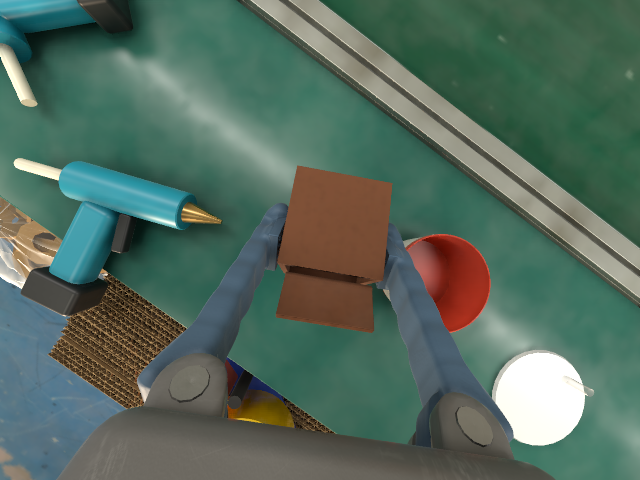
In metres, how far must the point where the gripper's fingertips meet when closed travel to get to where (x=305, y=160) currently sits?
0.127

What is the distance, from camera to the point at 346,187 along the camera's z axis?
14.6 cm

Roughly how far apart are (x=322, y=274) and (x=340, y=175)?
0.246ft

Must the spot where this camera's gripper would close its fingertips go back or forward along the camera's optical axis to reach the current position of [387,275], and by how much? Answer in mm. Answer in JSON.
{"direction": "back", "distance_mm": 30}

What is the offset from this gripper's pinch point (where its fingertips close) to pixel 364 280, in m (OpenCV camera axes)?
(0.021, 0.031, -0.016)

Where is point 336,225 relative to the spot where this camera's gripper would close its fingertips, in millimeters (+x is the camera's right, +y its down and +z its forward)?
(1, -4, -36)

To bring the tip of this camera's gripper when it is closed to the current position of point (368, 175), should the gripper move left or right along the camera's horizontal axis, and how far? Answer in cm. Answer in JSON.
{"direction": "right", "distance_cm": 4.6}

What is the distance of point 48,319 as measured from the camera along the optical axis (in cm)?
97.6

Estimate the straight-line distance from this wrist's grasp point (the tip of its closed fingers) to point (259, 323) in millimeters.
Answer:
151

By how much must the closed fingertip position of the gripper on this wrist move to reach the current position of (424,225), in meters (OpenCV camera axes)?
(0.109, -0.012, 0.098)

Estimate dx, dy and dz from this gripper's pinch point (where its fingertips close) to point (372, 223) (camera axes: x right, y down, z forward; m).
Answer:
(0.022, -0.005, -0.034)

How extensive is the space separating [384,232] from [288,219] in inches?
2.19

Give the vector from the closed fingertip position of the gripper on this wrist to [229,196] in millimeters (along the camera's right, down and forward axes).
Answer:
(-106, -43, 89)

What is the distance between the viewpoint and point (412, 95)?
10.33 inches

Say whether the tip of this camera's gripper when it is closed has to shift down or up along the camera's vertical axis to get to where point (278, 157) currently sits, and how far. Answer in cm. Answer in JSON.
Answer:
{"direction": "up", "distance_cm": 8.6}

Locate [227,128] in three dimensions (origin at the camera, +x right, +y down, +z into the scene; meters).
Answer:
(-0.100, -0.121, 0.266)

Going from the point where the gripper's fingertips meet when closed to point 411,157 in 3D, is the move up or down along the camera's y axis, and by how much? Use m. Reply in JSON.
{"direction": "up", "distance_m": 0.088}

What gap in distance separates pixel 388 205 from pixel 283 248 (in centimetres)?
6.7

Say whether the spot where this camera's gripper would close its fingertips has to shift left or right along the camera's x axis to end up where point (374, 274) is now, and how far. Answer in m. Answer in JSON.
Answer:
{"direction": "right", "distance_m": 0.022}

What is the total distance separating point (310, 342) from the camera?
26.9 cm
